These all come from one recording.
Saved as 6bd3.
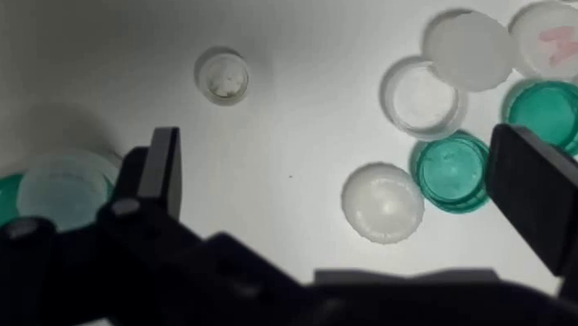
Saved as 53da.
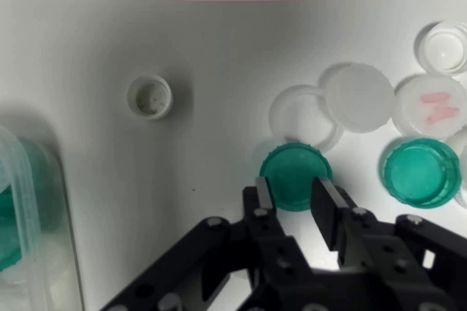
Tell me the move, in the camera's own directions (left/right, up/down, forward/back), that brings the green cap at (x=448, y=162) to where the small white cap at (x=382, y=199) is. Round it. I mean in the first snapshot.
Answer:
3 centimeters to the left, 2 centimeters down, 0 centimeters forward.
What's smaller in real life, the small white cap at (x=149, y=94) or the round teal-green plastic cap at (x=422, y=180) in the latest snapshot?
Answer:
The small white cap.
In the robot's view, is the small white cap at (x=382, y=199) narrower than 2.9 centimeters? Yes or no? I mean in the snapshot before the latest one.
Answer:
No.
